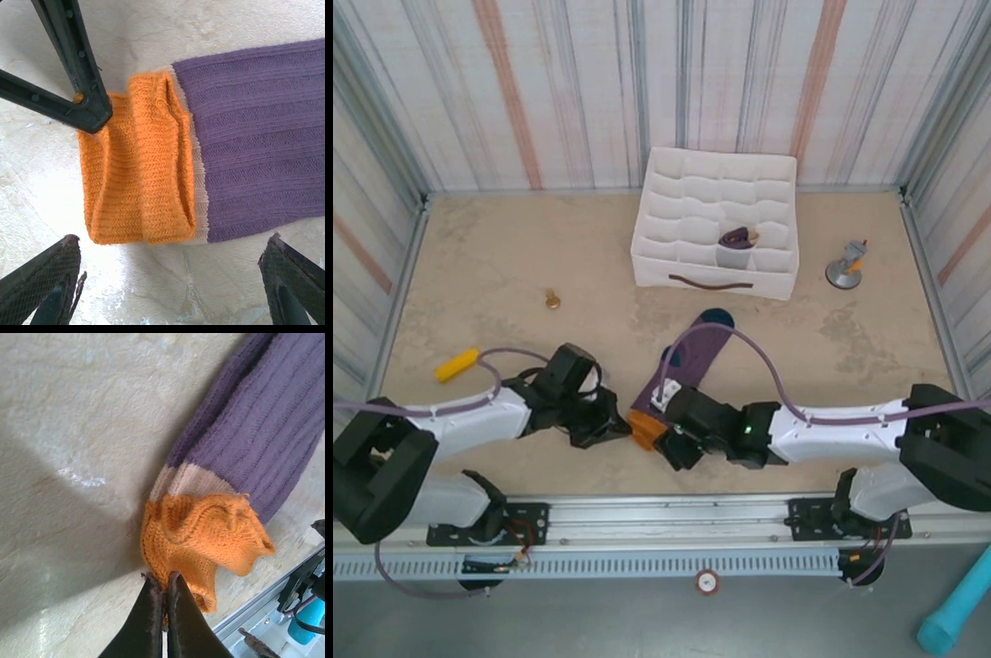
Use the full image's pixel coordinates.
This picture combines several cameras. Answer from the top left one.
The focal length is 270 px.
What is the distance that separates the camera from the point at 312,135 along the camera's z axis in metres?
0.121

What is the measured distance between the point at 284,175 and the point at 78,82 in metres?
0.101

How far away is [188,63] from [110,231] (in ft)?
0.302

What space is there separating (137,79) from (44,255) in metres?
0.084

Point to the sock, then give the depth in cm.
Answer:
(294, 129), 12.3 cm

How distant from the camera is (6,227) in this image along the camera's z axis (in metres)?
0.144

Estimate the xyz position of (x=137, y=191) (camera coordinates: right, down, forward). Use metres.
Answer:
(-0.012, 0.014, 0.124)

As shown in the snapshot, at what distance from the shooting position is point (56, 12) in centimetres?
9.4

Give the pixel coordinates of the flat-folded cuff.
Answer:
(138, 169)

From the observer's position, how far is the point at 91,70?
0.112 metres

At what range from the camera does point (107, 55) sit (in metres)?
0.153

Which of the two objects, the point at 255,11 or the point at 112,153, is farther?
the point at 255,11

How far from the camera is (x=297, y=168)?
120 mm

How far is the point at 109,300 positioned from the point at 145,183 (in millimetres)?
62

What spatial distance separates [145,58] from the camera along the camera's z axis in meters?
0.150

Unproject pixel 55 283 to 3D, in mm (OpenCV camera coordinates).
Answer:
(-32, 36, 79)

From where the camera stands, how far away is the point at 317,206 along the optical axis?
0.117 meters

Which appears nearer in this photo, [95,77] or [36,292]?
[36,292]
